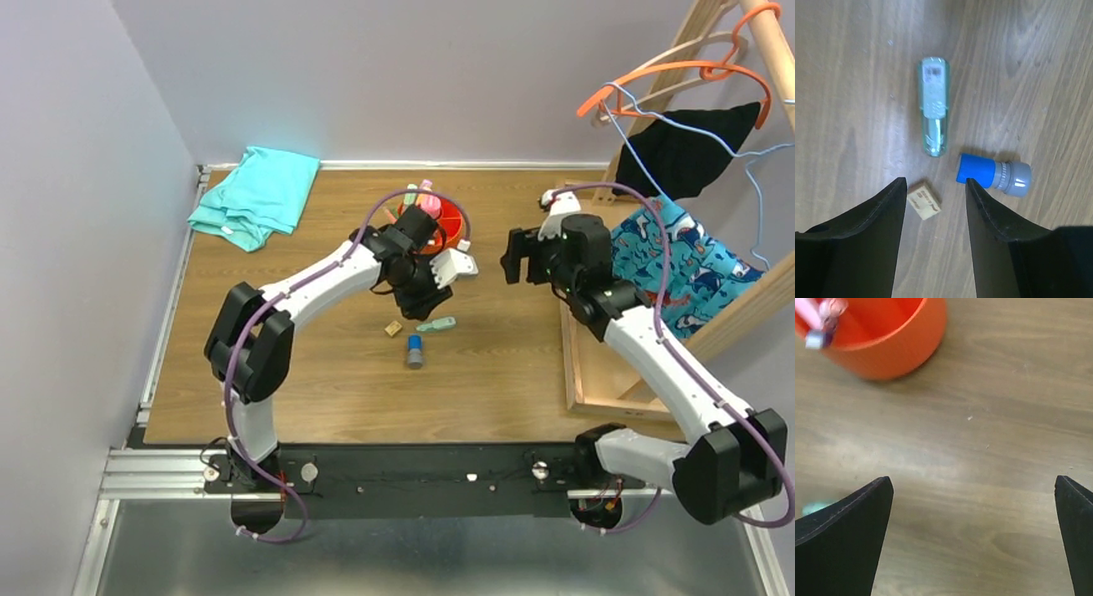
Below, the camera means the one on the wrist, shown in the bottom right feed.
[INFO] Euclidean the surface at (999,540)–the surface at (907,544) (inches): 3.8
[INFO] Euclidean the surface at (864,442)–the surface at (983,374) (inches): 6.1
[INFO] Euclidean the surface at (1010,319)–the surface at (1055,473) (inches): 7.3
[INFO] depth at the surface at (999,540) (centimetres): 32.2
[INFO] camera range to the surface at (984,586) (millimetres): 317
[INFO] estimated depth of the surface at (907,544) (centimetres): 34.2
